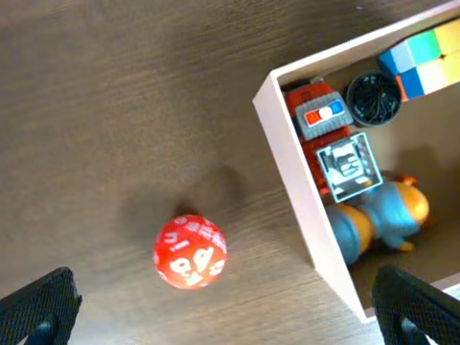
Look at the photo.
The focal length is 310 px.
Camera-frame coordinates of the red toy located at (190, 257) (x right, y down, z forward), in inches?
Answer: [-1.2, 2.7, 10.0]
